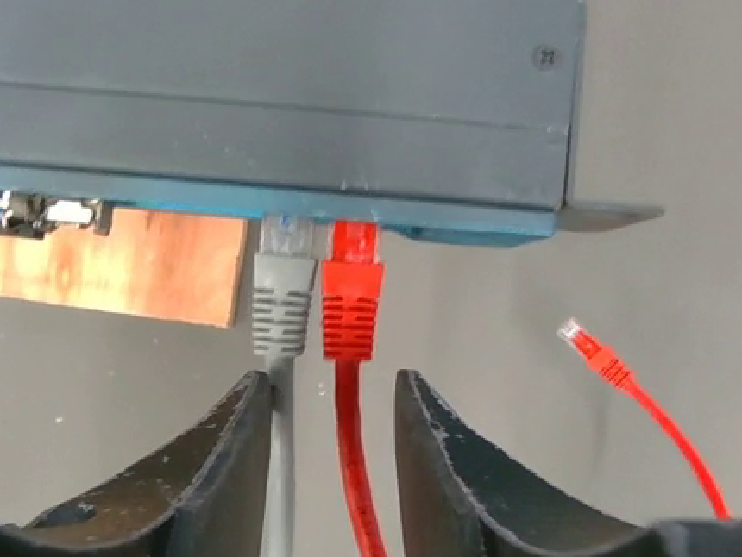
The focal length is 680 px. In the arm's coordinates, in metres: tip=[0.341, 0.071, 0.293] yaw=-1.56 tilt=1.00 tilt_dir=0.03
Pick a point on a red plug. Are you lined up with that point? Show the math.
Red plug: at (351, 295)
Going straight down, the gripper lands at: (334, 383)
Gap right in the image ≈ 0.004 m
Gap up in the image ≈ 0.020 m
Image right, in the arm's axes = (cos(yaw), sin(yaw)) = (cos(-1.56), sin(-1.56)) = (0.011, -1.000)
Image up, in the arm's axes = (-sin(yaw), cos(yaw)) = (1.000, 0.011)
Move = gap right × image right + gap up × image up = 0.004 × (0.011, -1.000) + 0.020 × (1.000, 0.011) = (0.020, -0.004) m
New position = tip + move = (0.341, 0.071) + (0.020, -0.004) = (0.361, 0.067) m
Distance to move = √(0.020² + (-0.004)²) = 0.02040 m
Lined up (within 0.02 m)? 0.02040 ≥ 0.02, so no
